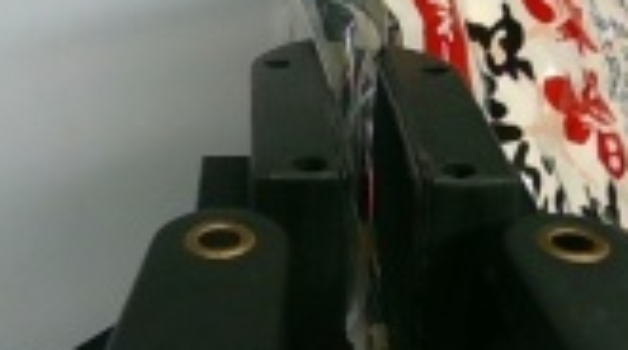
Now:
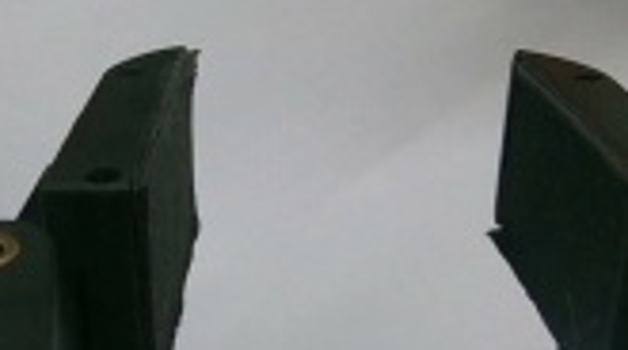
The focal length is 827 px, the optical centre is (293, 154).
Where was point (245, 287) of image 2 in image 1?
hidden
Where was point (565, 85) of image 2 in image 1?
on the gripper
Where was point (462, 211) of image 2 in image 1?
hidden
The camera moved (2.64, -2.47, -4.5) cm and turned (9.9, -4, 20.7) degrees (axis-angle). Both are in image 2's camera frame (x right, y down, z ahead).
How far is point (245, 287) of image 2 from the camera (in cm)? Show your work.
Match in image 1: hidden, so can't triangulate
Depth ~ 25.3 cm
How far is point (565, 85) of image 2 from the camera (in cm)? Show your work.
Match in image 1: it moves with the camera, so can't triangulate
Depth ~ 9.8 cm
